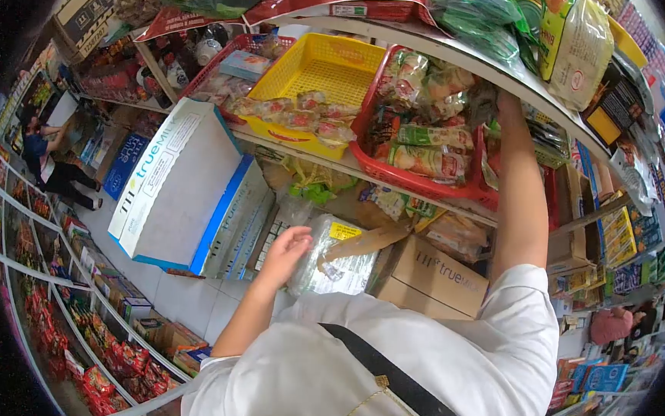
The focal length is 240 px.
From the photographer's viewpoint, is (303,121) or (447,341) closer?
(447,341)

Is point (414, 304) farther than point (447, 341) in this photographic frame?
Yes

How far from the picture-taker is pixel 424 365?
18.1cm

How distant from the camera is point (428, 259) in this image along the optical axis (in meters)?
0.761

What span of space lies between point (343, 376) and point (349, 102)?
639 millimetres

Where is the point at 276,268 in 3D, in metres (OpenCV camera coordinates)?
(-0.095, 0.103, 0.383)

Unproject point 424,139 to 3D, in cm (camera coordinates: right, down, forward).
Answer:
(19.2, -14.1, 44.9)

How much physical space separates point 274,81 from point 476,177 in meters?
0.587

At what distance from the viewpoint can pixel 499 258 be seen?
27.4 centimetres

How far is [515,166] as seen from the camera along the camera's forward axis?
0.262 metres

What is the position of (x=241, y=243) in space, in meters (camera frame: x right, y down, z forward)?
(-0.351, 0.138, 0.855)

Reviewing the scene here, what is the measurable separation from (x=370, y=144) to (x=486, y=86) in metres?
0.286

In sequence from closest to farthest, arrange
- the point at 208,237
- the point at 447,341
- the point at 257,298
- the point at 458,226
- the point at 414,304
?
the point at 447,341
the point at 257,298
the point at 208,237
the point at 414,304
the point at 458,226

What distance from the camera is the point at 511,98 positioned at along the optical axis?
27.7 centimetres

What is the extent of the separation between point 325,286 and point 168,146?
576 mm

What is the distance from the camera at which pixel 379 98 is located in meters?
0.525

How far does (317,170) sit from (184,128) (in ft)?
1.548

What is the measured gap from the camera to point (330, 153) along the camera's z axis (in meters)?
0.547

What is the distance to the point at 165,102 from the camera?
62.0 centimetres

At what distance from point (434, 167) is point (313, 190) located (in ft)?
1.517

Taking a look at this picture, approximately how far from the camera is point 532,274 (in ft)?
0.675

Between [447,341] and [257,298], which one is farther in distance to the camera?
[257,298]

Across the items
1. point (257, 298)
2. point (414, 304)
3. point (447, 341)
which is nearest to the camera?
point (447, 341)
